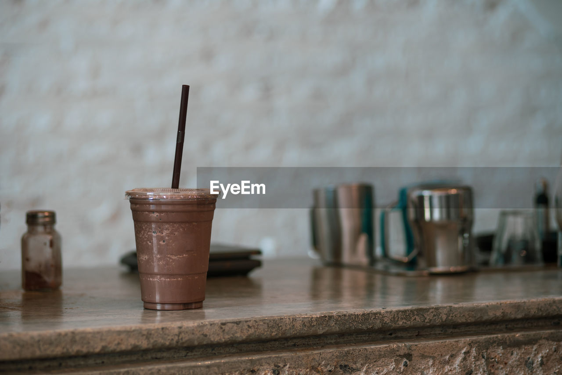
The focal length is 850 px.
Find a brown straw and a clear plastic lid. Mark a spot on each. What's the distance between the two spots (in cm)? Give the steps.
Brown straw: pixel (180, 136), depth ≈ 86.2 cm
Clear plastic lid: pixel (170, 194), depth ≈ 82.7 cm
Difference in the image plane ≈ 5.9 cm
Depth difference = 86.2 − 82.7 = 3.5 cm
Straight-line distance = √(difference in the image plane² + depth difference²) = √(5.9² + 3.5²) = 6.9 cm
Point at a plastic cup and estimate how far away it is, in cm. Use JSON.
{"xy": [172, 244], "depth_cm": 83.6}
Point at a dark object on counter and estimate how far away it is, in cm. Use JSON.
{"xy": [216, 260], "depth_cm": 116.7}
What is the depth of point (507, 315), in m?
0.895
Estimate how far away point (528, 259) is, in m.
1.290
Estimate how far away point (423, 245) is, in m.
1.202
